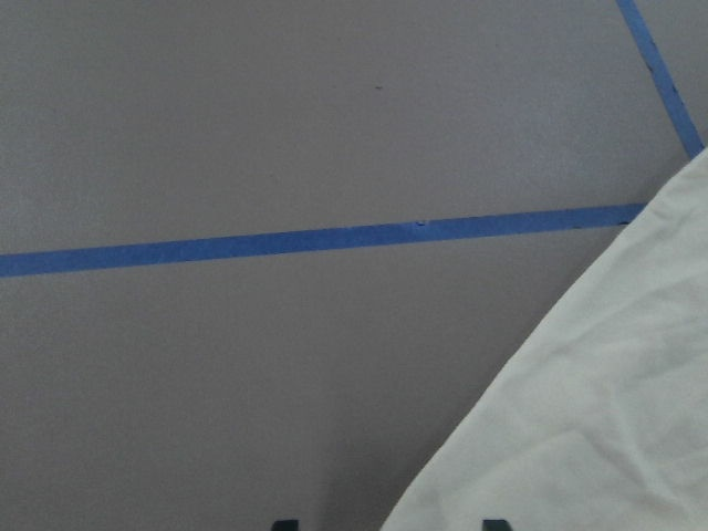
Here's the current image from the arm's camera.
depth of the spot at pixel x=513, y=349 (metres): 0.20
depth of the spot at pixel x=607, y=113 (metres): 0.25
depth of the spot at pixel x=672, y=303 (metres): 0.20
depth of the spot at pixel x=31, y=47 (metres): 0.25
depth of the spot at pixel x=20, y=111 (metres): 0.24
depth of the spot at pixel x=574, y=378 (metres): 0.19
